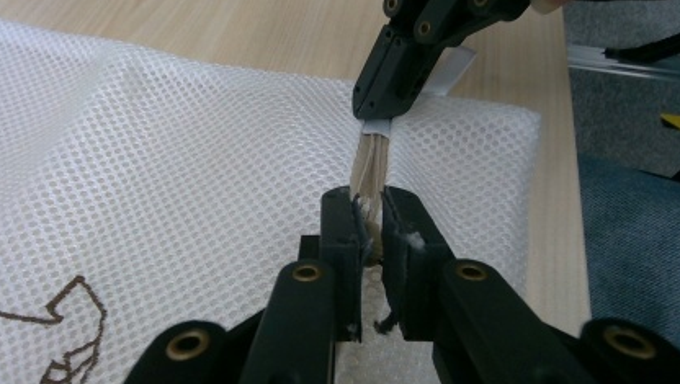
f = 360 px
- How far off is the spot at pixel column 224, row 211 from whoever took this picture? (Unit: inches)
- Roughly 6.0in.
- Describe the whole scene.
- Two black jaws with brass-coloured rings reach in from the bottom of the view, around the lower end of a thin beige strip. Another black gripper-like part holds the strip's upper end over a piece of white mesh fabric with brown lines at its lower left. The fabric lies on a light wood-grain surface, with grey flooring and blue denim-like cloth visible at the right.
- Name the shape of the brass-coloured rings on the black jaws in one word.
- Round
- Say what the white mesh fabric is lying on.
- The white mesh fabric is lying on a light wood-grain table.
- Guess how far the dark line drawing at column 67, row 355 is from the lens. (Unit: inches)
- 5.0in, roughly.
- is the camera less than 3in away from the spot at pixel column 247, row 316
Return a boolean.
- False
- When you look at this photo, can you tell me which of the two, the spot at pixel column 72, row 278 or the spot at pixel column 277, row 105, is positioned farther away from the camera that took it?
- It would be the spot at pixel column 277, row 105.
